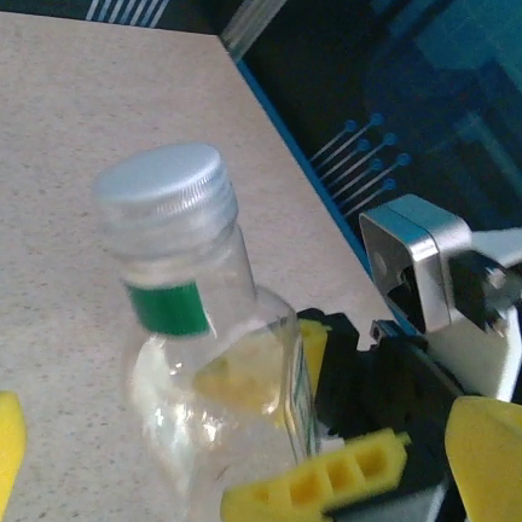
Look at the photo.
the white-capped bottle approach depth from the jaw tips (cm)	5
